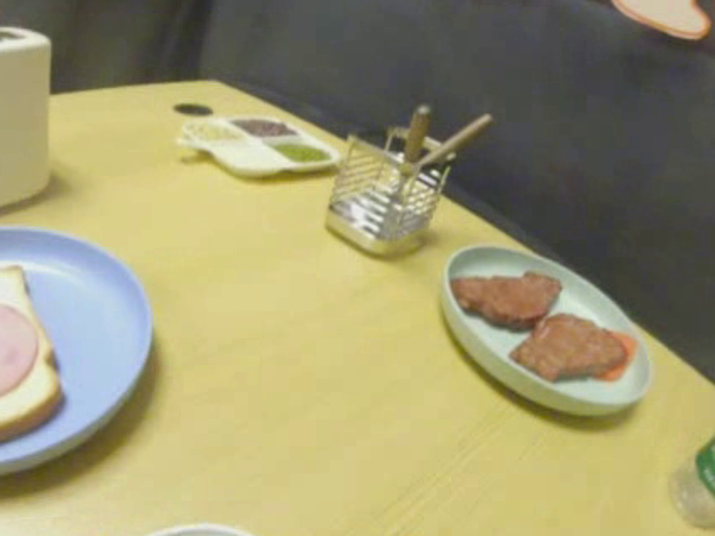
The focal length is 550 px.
Prompt: Between pixel (95,251) and pixel (438,418), how far is it? Answer in cm. Reply in plain English.
Response: As the crow flies, pixel (438,418) to pixel (95,251) is 26.0 centimeters.

Prompt: Between pixel (141,183) and pixel (448,85), how far is it? Answer in cm. Reply in plain English.
Response: As the crow flies, pixel (448,85) to pixel (141,183) is 45.8 centimeters.

Prompt: Between pixel (21,229) and pixel (425,237), how far is it? Answer in cm. Reply in plain English.
Response: As the crow flies, pixel (425,237) to pixel (21,229) is 37.7 centimeters.

Prompt: Estimate how far from the lens pixel (448,85) is. Answer in cm. Reply in plain English.
Response: Pixel (448,85) appears at a camera distance of 74.3 centimeters.

Prompt: Please report the distance between the lens and pixel (425,237). Answer in cm. Reply in plain English.
Response: Pixel (425,237) lies at roughly 56.4 centimeters from the camera.

Prompt: How much distance separates the camera from pixel (95,251)? Answer in cm. Reply in plain English.
Response: The depth of pixel (95,251) is 33.8 centimeters.

Prompt: what is distance of pixel (257,276) to the camera
Answer in cm. Reply in plain English.
Response: The camera sees pixel (257,276) at a depth of 42.9 centimeters.

